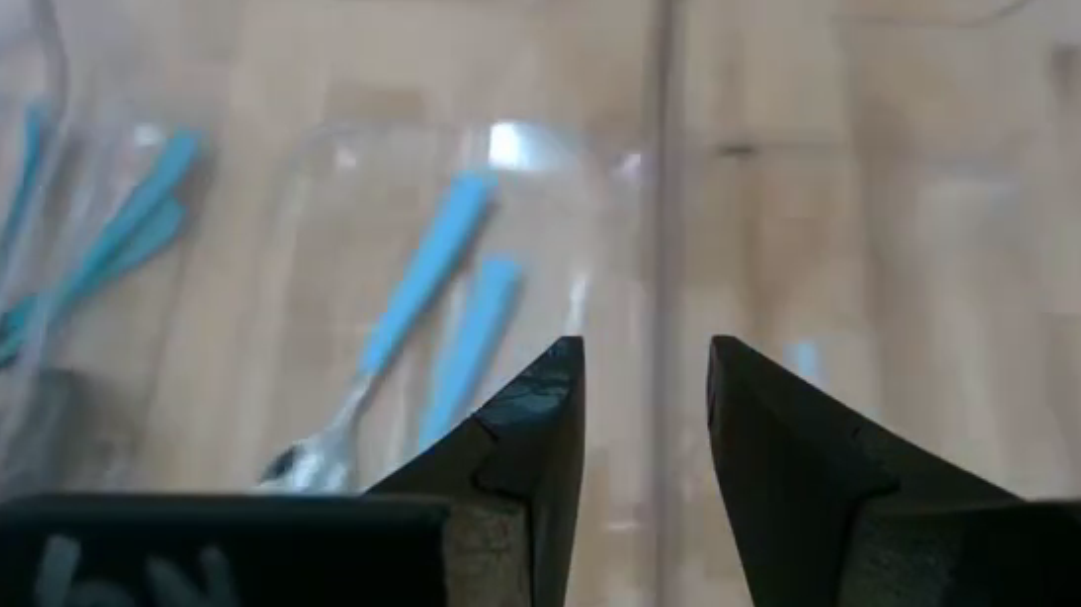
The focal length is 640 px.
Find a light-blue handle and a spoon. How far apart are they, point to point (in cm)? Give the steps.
Light-blue handle: pixel (469, 196), depth: about 26.7 cm
Spoon: pixel (311, 467), depth: about 23.6 cm
Gap in the image plane: about 11.6 cm
Depth gap = 26.7 - 23.6 = 3.1 cm
Total distance = sqrt(gap in the image plane^2 + depth gap^2) = sqrt(11.6^2 + 3.1^2) = 12.0 cm
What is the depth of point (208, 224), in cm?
26.7
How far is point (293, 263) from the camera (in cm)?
26.1
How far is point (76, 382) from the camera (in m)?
0.247
